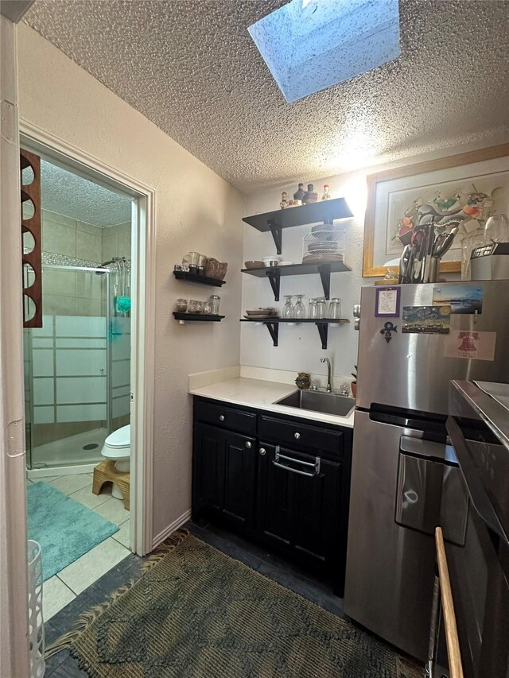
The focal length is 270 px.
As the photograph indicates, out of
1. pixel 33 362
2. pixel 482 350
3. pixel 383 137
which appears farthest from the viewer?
pixel 33 362

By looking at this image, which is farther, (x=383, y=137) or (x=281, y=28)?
(x=383, y=137)

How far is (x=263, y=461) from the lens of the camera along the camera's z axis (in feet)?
5.15

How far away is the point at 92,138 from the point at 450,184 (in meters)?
1.96

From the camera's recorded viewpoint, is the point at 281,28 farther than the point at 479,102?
No

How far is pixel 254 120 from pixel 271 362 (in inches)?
62.8

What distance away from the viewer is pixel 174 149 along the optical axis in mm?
1657

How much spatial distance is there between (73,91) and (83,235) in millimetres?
2117

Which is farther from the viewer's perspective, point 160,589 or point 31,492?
point 31,492

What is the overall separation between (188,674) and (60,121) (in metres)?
2.32

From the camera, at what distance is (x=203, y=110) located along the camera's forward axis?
1400 millimetres

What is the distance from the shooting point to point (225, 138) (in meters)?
1.62

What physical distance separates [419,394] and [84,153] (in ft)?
5.86

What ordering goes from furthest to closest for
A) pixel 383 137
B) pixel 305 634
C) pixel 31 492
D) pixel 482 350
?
1. pixel 31 492
2. pixel 383 137
3. pixel 305 634
4. pixel 482 350

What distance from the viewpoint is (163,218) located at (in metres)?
1.62

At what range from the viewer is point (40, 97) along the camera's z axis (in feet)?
3.52

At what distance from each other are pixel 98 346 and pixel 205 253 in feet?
6.01

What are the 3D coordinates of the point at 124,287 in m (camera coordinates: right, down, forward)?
(-1.40, -0.56, 2.90)

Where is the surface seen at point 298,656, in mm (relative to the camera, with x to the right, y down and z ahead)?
(188, 1349, 1144)

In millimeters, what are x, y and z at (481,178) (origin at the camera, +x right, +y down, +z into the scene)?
(1297, -917, 1536)

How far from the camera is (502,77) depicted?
3.81 feet

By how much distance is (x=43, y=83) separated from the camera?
1079 millimetres

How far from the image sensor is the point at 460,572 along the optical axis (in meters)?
0.50
